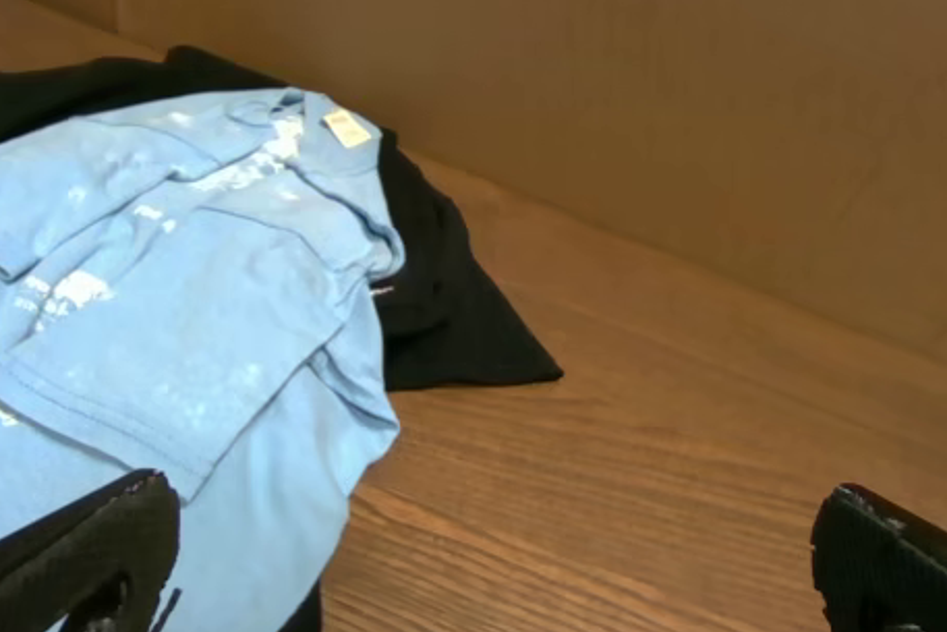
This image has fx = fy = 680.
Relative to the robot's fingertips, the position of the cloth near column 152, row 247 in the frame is higher.
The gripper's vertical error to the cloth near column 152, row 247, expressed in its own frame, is 0.064 m down.
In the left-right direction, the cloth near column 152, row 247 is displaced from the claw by 0.174 m to the left.
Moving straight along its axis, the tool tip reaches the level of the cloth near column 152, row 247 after 0.234 m.
